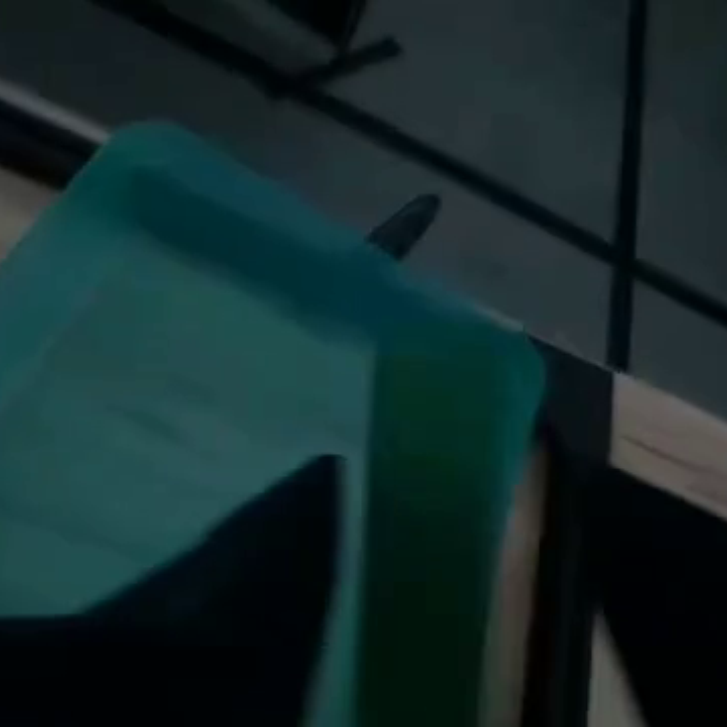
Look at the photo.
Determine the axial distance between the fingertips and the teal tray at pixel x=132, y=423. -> 5.3 in.
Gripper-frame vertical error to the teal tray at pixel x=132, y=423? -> Down: 2.2 in.
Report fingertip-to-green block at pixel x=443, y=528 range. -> 6.6 in.
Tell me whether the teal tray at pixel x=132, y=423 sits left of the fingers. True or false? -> True.
